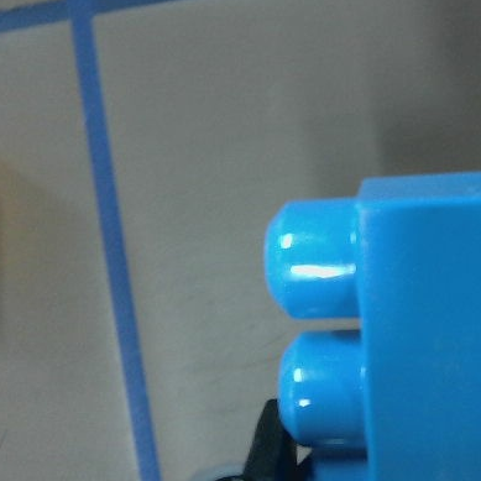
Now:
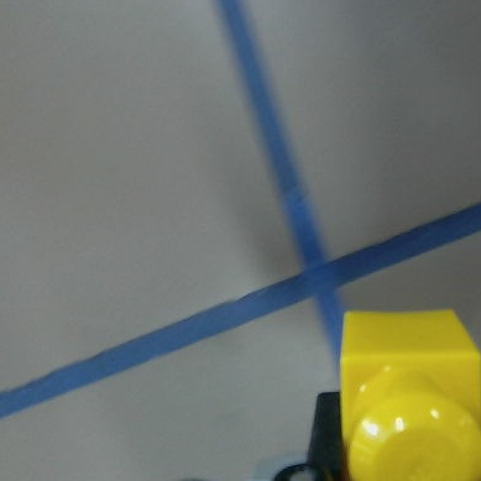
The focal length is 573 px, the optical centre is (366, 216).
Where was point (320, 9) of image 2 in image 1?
out of view
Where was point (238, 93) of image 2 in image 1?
out of view
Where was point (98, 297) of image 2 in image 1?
out of view
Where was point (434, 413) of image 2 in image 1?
moved
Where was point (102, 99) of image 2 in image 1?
out of view
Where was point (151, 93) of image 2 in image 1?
out of view
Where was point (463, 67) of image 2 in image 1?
out of view
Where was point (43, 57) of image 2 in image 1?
out of view
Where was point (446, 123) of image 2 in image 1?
out of view
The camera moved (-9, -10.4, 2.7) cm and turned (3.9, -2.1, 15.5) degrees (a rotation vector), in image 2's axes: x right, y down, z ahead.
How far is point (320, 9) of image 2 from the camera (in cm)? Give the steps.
In image 1: out of view, so can't triangulate
Depth by eye ≈ 22.3 cm
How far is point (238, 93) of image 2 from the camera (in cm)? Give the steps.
In image 1: out of view, so can't triangulate
Depth by eye ≈ 22.5 cm
